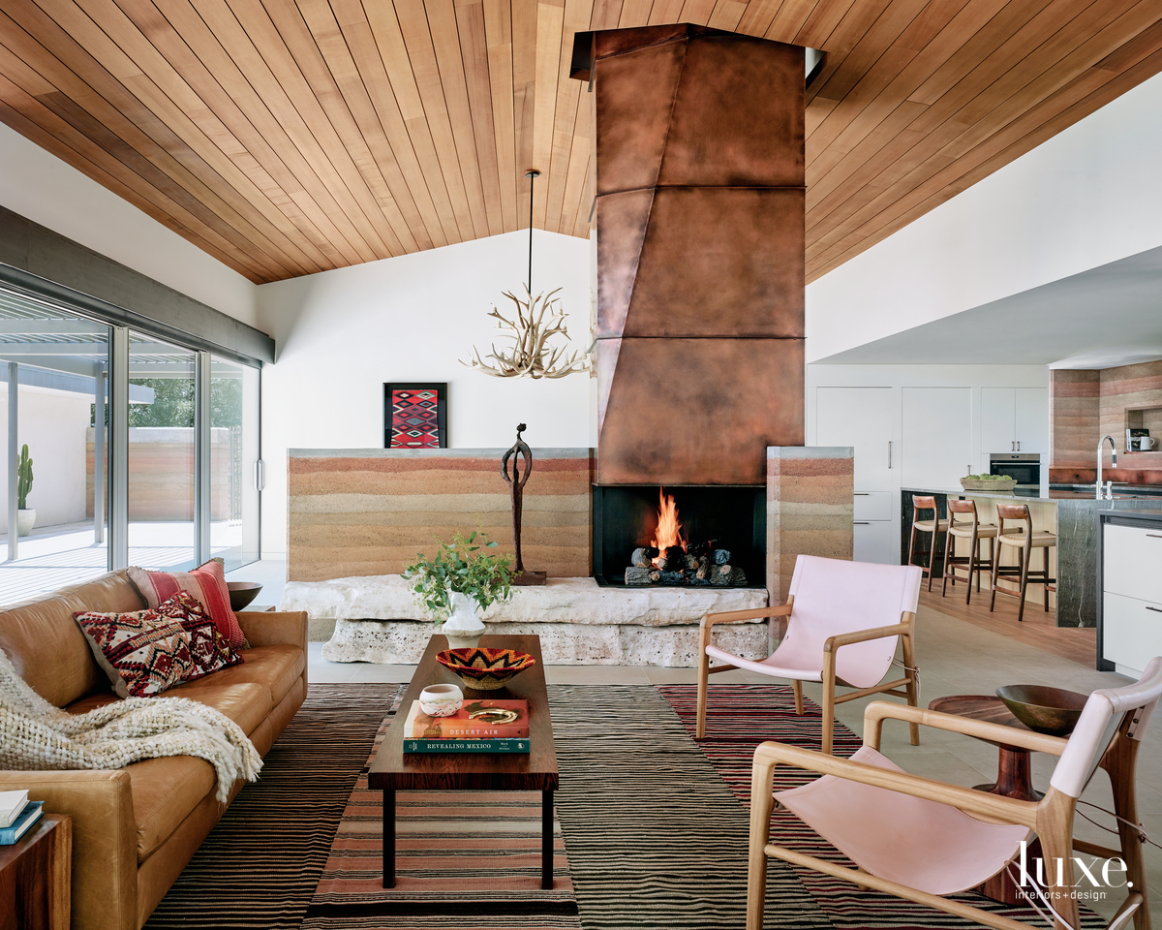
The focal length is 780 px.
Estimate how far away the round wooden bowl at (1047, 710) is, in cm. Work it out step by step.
Opposite edges: (995, 691), (1083, 709)
Physical size ≈ 22.5 cm
Size in pixels = √((1083 - 995)² + (709 - 691)²) = 90 px
Distance = focal length × physical size / size in pixels = 780 × 22.5 / 90 = 195.0 cm
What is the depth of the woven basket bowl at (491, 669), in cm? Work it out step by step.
Opposite edges: (437, 660), (534, 660)
Physical size ≈ 31.4 cm
Size in pixels = 534 - 437 = 97 px
Distance = focal length × physical size / size in pixels = 780 × 31.4 / 97 = 252.5 cm
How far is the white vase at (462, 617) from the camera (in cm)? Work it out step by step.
Opposite edges: (460, 592), (460, 647)
Physical size ≈ 21.1 cm
Size in pixels = 647 - 592 = 55 px
Distance = focal length × physical size / size in pixels = 780 × 21.1 / 55 = 299.2 cm
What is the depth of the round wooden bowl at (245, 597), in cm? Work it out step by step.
Opposite edges: (226, 586), (262, 586)
Physical size ≈ 16.3 cm
Size in pixels = 262 - 226 = 36 px
Distance = focal length × physical size / size in pixels = 780 × 16.3 / 36 = 353.2 cm
